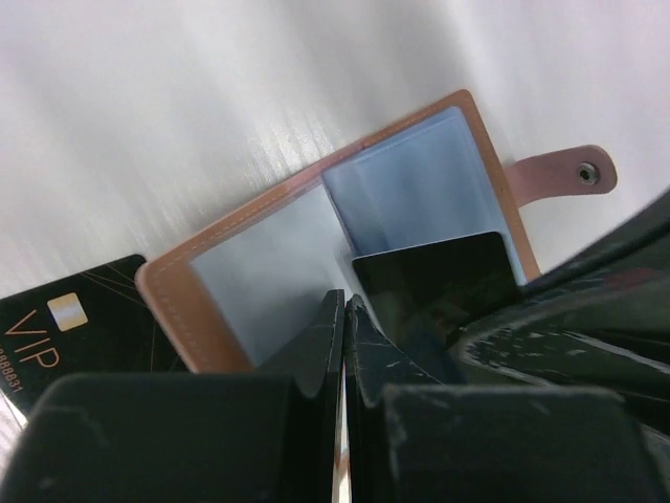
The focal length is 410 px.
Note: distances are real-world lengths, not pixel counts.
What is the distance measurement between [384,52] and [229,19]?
6.2cm

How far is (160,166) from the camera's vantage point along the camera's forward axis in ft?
0.456

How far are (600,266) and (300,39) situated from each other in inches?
5.03

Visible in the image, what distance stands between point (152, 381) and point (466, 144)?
173mm

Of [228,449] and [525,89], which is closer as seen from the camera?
[228,449]

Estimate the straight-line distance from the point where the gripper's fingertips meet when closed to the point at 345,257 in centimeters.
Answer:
1.7

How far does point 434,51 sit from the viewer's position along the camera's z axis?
175mm

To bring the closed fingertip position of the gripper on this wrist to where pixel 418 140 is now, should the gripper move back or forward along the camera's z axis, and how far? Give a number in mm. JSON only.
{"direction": "forward", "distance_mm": 20}

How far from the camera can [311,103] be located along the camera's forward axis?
0.514 ft

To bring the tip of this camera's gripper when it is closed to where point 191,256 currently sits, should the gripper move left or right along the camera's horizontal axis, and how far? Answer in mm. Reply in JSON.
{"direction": "left", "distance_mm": 45}

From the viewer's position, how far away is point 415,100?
0.173 metres

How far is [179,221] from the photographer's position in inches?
5.63

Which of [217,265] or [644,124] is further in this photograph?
[644,124]

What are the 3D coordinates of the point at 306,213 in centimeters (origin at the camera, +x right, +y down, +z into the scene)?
(-1.2, -1.4, 14.3)

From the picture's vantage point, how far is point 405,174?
0.543ft

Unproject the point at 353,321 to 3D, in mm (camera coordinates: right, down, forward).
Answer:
(4, 19, 112)

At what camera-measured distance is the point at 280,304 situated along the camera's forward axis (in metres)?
0.135

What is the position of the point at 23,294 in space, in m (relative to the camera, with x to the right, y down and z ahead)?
(-0.100, 0.014, 0.128)

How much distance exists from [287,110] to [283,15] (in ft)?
0.113

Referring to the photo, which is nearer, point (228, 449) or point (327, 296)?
point (228, 449)

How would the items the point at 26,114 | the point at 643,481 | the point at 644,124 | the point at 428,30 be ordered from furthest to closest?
the point at 644,124 → the point at 428,30 → the point at 26,114 → the point at 643,481

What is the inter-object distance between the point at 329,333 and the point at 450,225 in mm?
94

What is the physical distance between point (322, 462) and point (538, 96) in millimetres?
201

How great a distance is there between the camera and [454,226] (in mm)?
176

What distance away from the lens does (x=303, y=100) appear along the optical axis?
15.5 cm

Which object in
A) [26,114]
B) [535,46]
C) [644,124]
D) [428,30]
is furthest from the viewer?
[644,124]

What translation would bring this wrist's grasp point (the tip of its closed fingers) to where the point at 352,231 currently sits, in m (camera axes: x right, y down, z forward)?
(0.003, -0.027, 0.003)
